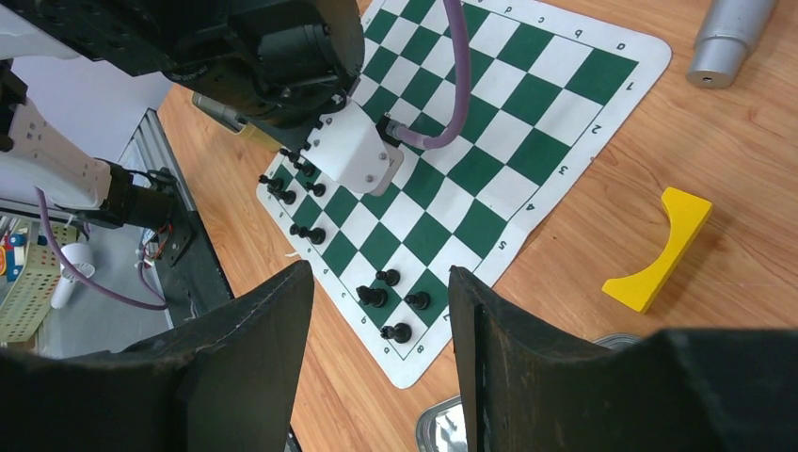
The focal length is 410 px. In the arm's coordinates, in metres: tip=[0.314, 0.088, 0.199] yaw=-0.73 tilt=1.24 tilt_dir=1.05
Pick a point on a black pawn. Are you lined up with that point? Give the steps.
Black pawn: pixel (400, 333)
Spot straight below the gripper: (525, 310)
Gap right in the image ≈ -0.105 m
Gap up in the image ≈ -0.013 m
Image right, in the arm's axes = (cos(yaw), sin(yaw)) = (cos(-0.73), sin(-0.73)) = (0.745, -0.667)
Image up, in the arm's axes = (-sin(yaw), cos(yaw)) = (0.667, 0.745)
Move = gap right × image right + gap up × image up = -0.105 × (0.745, -0.667) + (-0.013) × (0.667, 0.745) = (-0.087, 0.060) m
Target = tip + move = (0.314, 0.088) + (-0.087, 0.060) = (0.227, 0.148) m
Length of the move = √((-0.087)² + 0.060²) = 0.106 m
Lined up (within 0.02 m)? 0.106 ≥ 0.02, so no
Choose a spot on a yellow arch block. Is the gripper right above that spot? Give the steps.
Yellow arch block: pixel (632, 289)
Spot straight below the gripper: (525, 310)
Gap right in the image ≈ 0.073 m
Gap up in the image ≈ 0.006 m
Image right, in the arm's axes = (cos(yaw), sin(yaw)) = (cos(-0.73), sin(-0.73)) = (0.745, -0.667)
Image up, in the arm's axes = (-sin(yaw), cos(yaw)) = (0.667, 0.745)
Move = gap right × image right + gap up × image up = 0.073 × (0.745, -0.667) + 0.006 × (0.667, 0.745) = (0.058, -0.044) m
Target = tip + move = (0.314, 0.088) + (0.058, -0.044) = (0.372, 0.044) m
Length of the move = √(0.058² + (-0.044)²) = 0.073 m
Lined up (within 0.02 m)? 0.073 ≥ 0.02, so no
